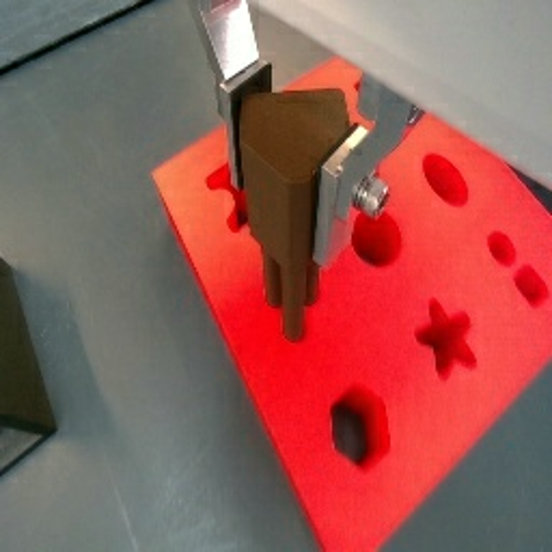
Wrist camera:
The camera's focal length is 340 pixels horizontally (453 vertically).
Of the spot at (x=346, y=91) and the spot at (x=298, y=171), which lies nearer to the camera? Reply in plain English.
It looks like the spot at (x=298, y=171) is nearer.
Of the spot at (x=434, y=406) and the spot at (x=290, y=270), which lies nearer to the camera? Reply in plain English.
It looks like the spot at (x=290, y=270) is nearer.
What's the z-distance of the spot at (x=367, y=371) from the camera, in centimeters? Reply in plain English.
The depth is 20.1 cm.
